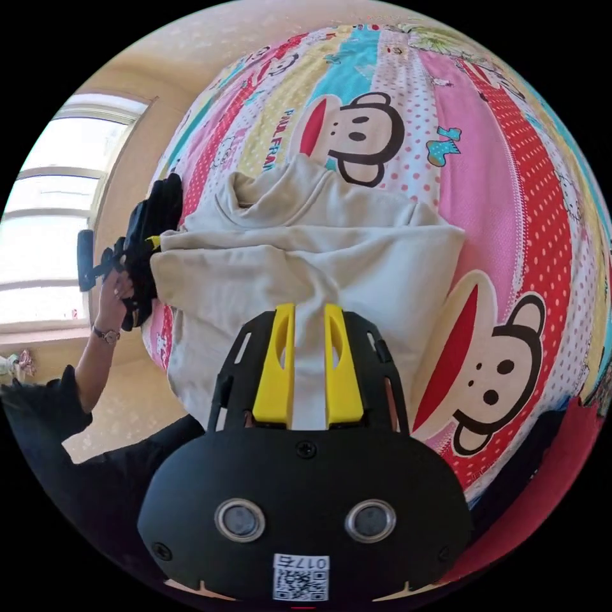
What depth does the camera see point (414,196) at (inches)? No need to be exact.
7 inches.
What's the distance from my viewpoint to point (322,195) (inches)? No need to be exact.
8 inches.
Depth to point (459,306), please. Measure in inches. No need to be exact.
6 inches.
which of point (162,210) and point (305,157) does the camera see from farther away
Point (162,210).
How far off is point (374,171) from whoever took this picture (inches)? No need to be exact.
8 inches.
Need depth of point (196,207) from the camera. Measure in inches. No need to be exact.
14 inches.
